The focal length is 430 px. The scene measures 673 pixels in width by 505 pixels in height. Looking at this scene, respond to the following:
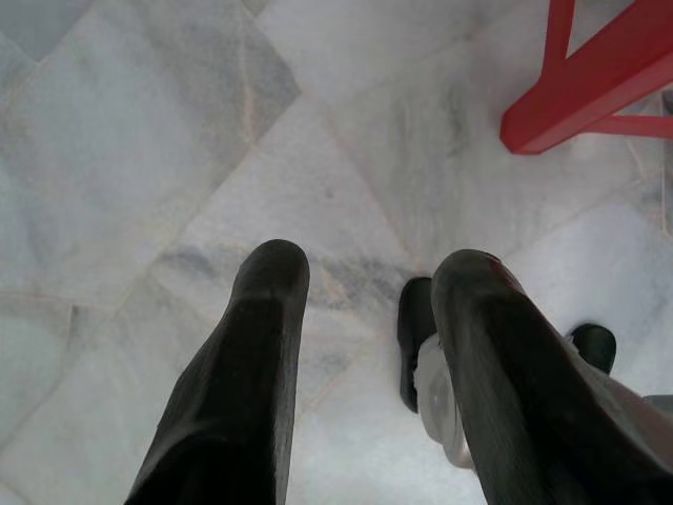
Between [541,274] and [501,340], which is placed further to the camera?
[541,274]

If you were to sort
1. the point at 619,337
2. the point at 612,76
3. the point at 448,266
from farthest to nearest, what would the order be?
the point at 619,337 > the point at 612,76 > the point at 448,266

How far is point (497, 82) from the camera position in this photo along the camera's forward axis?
0.64m

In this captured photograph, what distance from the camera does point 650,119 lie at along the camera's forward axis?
1.693ft

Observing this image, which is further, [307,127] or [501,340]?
[307,127]

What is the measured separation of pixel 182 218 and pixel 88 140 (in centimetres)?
19.4

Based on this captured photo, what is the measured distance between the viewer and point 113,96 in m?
0.66

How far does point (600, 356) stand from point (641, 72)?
1.315ft

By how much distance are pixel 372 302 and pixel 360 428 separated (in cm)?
19.2

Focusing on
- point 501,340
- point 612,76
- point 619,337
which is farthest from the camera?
point 619,337

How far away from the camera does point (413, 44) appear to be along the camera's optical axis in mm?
647

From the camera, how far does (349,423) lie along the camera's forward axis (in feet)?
2.11

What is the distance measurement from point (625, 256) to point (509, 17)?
402 mm

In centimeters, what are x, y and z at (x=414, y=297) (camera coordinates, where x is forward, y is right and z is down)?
(62.1, 11.2, 6.8)

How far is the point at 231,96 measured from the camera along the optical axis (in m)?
0.65

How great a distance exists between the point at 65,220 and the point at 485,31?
709mm

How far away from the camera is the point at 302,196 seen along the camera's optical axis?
0.65 m

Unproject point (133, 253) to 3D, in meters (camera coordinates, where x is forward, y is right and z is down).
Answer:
(0.658, -0.315, 0.004)

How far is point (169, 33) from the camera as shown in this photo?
2.169 ft

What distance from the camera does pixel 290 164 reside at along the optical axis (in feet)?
2.13

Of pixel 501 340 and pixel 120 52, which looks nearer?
pixel 501 340

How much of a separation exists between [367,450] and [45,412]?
505 mm

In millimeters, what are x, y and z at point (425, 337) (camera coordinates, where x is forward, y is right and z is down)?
(604, 124, 123)
